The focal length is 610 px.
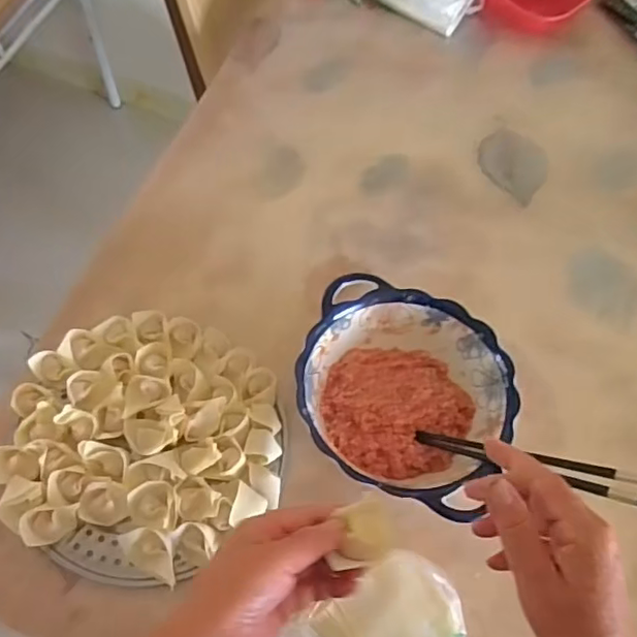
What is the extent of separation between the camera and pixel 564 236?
0.746 meters

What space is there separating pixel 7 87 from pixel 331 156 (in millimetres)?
1596

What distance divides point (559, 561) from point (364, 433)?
0.811 feet

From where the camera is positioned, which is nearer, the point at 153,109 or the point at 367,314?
the point at 367,314

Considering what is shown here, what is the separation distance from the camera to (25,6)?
155.4 centimetres

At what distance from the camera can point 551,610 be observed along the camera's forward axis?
0.323m

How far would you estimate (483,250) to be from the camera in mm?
732

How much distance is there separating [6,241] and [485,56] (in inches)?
69.86

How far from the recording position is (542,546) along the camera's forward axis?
0.337 metres

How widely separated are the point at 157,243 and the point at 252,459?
10.89 inches

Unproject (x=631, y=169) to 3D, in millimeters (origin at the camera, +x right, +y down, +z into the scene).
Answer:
(375, -171, 802)

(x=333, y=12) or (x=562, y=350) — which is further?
(x=333, y=12)

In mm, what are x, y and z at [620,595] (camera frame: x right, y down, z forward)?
(164, 151, 321)

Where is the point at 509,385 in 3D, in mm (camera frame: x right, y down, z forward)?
(173, 65, 564)

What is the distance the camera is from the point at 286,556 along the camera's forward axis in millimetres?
343

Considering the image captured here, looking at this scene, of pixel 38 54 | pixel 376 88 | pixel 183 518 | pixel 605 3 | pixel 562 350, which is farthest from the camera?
pixel 38 54

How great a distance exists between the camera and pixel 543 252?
72.9cm

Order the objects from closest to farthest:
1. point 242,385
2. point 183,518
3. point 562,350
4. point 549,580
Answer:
point 549,580
point 183,518
point 242,385
point 562,350

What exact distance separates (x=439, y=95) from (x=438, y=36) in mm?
107

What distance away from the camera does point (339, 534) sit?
37.4cm

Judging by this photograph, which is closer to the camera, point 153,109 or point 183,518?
point 183,518

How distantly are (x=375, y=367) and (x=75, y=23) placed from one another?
1.686m

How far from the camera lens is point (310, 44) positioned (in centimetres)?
88.7
